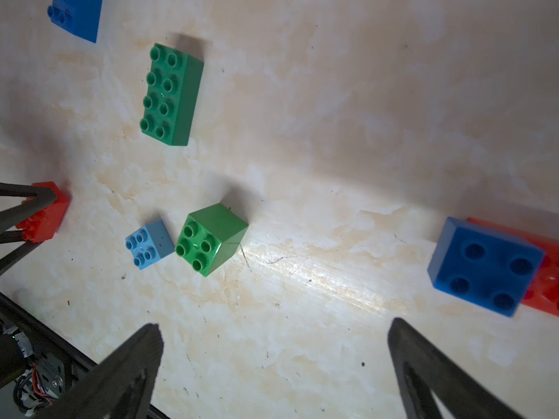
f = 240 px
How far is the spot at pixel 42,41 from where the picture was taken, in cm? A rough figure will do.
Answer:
23 centimeters.
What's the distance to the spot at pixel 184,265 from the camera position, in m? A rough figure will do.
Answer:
Roughly 0.23 meters.
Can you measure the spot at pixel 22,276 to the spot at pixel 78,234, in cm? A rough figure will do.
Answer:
About 17 centimeters apart.
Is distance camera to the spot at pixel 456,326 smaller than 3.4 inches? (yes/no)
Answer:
no
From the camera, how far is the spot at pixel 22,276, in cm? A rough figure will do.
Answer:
Estimated at 34 centimeters.
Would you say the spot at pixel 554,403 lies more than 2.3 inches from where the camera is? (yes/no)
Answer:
yes
